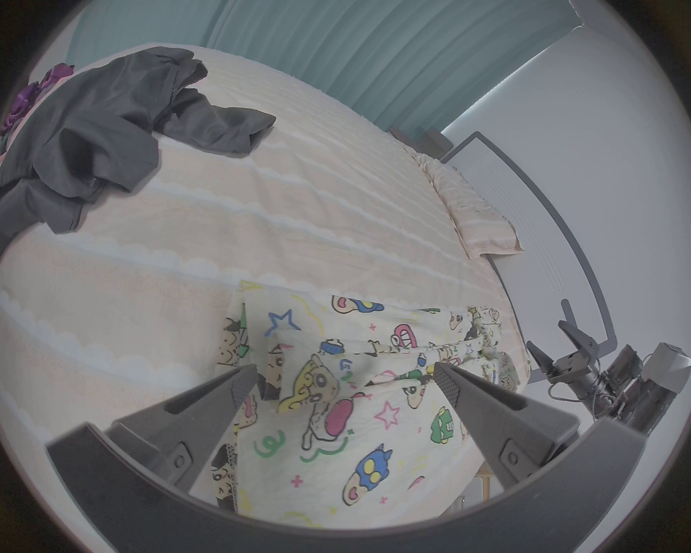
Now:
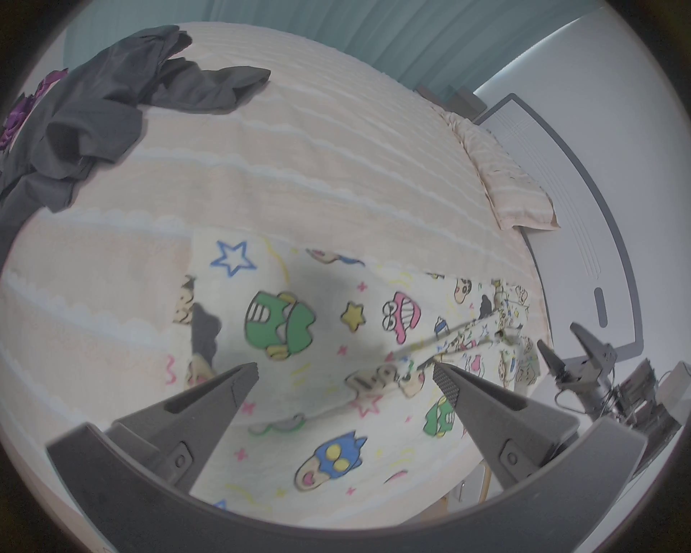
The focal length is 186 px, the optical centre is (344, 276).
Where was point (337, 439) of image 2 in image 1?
[370, 454]
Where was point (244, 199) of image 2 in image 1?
[270, 247]
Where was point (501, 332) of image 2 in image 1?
[482, 350]
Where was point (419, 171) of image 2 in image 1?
[400, 215]
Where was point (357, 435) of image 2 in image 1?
[385, 449]
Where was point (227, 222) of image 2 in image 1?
[259, 269]
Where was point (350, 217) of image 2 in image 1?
[355, 263]
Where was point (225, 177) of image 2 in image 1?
[249, 225]
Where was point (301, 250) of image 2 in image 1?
[321, 293]
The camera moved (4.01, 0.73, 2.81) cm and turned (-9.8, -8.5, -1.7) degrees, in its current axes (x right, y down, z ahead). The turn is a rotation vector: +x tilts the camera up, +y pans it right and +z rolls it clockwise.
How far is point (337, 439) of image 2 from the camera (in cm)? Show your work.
Same point in image 1: (370, 454)
Lens distortion: too large to triangulate
Depth ~ 10.4 cm
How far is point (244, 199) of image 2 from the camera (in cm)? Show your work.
Same point in image 1: (270, 247)
Lens distortion: too large to triangulate
Depth ~ 13.6 cm
